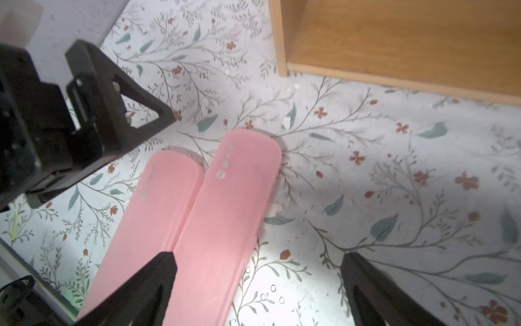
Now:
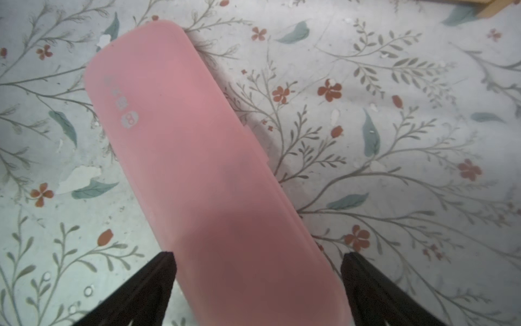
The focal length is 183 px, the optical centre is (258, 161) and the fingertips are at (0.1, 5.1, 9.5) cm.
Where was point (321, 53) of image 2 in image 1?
[459, 149]
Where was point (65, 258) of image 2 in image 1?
[259, 261]
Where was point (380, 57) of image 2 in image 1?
[518, 160]
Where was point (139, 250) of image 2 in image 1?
[308, 270]
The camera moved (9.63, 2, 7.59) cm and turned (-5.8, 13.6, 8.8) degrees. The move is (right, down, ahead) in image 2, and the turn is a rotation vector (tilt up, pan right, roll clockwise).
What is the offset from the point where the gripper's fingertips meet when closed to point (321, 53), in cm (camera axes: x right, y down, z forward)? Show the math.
In image 1: (459, 149)
Lens distortion: small
Without the rotation = (459, 149) rotated by (5.8, -13.6, -8.8) degrees = (380, 112)
Disparity in x = 380 - 321 = 59 px
Pixels from centre = 380 - 258 = 122 px
Depth = (focal length * move right - pixels from centre * move ahead) / disparity = (183 * 9.63 - 122 * 7.59) / 59 = (1762.29 - 925.98) / 59 = 836.31 / 59 = 14.2 cm
Right of the camera: about 4.9 cm
Down from the camera: about -7.9 cm
Offset = (right, down, depth) - fingertips = (4.9, -7.9, 14.2) - (0.1, 5.1, 9.5) = (4.8, -13.0, 4.7) cm
Between the fingers? no
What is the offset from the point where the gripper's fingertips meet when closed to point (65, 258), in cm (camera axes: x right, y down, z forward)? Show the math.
In image 1: (259, 261)
Lens distortion: small
Without the rotation = (259, 261) rotated by (5.8, -13.6, -8.8) degrees = (230, 242)
Disparity in x = 230 - 65 = 165 px
Pixels from centre = 230 - 258 = -28 px
Depth = (focal length * move right - pixels from centre * move ahead) / disparity = (183 * 9.63 - (-28) * 7.59) / 165 = (1762.29 - (-212.52)) / 165 = 1974.81 / 165 = 12.0 cm
Right of the camera: about -12.7 cm
Down from the camera: about 5.9 cm
Offset = (right, down, depth) - fingertips = (-12.7, 5.9, 12.0) - (0.1, 5.1, 9.5) = (-12.8, 0.8, 2.5) cm
Between the fingers? no
